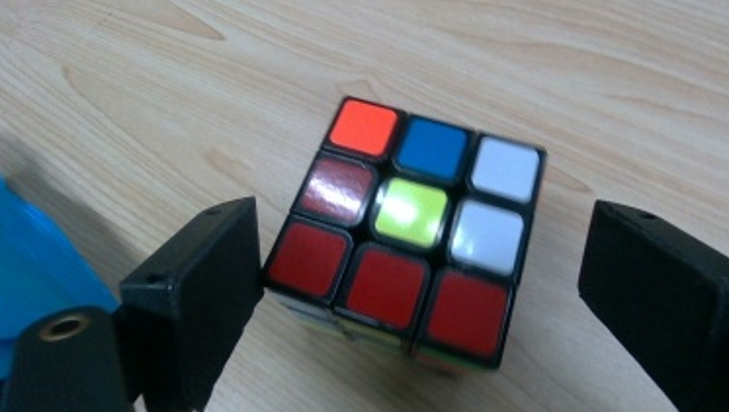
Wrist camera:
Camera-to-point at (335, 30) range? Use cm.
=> approx. 20.2 cm
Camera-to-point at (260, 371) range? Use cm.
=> approx. 14.2 cm
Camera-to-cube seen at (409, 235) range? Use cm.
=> approx. 11.0 cm
